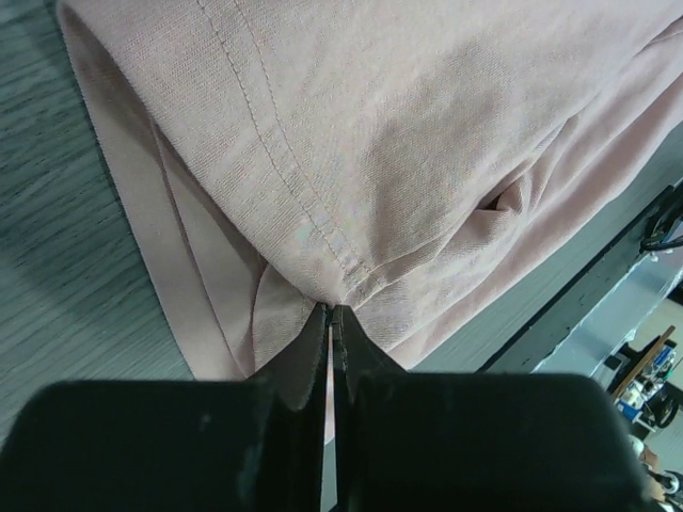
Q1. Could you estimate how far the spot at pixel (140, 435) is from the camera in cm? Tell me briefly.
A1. Around 3.1cm.

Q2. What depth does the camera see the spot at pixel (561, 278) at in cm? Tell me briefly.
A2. Approximately 38.3cm.

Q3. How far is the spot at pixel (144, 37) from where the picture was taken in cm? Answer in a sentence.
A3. Its depth is about 8.3cm.

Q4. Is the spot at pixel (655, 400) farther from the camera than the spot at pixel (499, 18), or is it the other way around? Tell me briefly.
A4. Farther: the spot at pixel (655, 400)

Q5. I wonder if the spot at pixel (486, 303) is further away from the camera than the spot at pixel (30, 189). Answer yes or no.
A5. Yes.

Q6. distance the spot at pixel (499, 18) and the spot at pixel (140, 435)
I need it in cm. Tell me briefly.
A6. Somewhere around 16.0cm.

